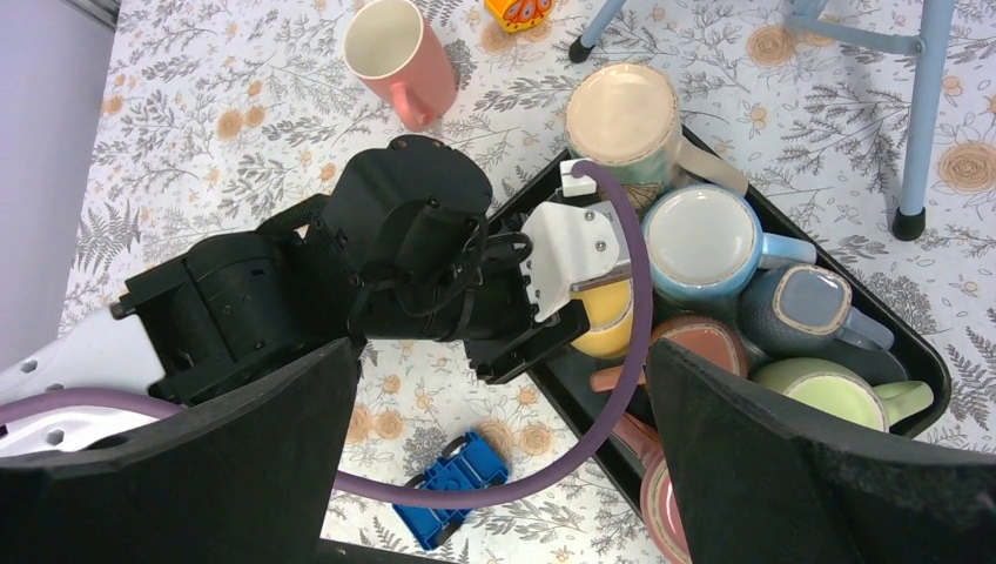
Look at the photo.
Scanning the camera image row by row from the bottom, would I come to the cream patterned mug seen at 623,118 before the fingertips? no
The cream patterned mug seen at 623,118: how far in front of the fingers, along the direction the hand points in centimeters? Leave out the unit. 21.6
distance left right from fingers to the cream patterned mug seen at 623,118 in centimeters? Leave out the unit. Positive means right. 7.9
